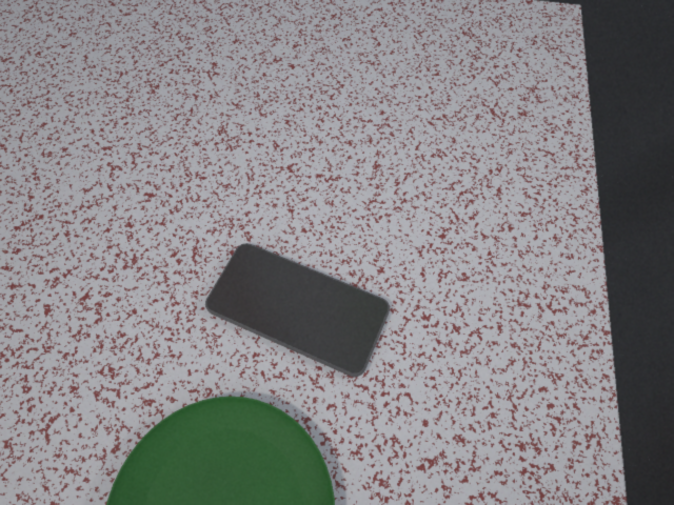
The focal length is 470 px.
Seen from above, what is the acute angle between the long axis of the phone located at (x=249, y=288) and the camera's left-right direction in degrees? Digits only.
24
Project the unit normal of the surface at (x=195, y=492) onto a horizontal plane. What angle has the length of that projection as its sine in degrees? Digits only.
0
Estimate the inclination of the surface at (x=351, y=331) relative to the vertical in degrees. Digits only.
90
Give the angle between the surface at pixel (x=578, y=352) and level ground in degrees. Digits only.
0
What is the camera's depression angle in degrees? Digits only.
64
